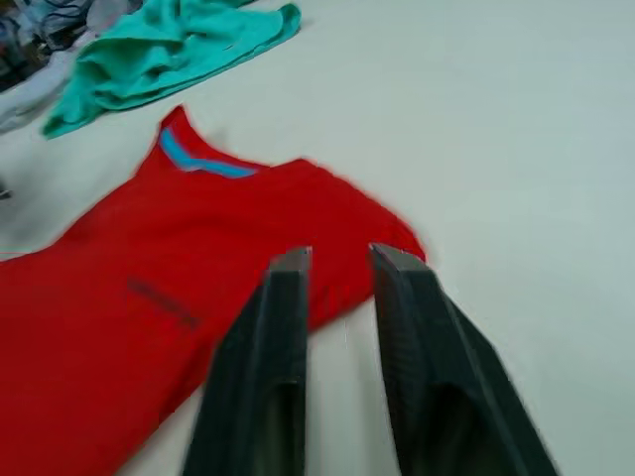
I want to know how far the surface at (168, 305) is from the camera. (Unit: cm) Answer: The surface at (168, 305) has a depth from the camera of 18.1 centimeters.
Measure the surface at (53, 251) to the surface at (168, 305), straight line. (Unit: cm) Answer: The vector from the surface at (53, 251) to the surface at (168, 305) has a length of 11.4 centimeters.
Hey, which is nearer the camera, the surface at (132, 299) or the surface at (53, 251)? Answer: In the comparison between the surface at (132, 299) and the surface at (53, 251), the closer to the camera is the surface at (132, 299).
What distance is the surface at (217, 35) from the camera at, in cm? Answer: Along the camera's viewing axis, the surface at (217, 35) is 45.4 centimeters out.
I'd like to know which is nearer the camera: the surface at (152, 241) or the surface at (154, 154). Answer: Checking the surface at (152, 241) against the surface at (154, 154), the one with less depth is the surface at (152, 241).
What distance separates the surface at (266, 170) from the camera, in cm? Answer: The z-distance from the camera to the surface at (266, 170) is 23.4 centimeters.
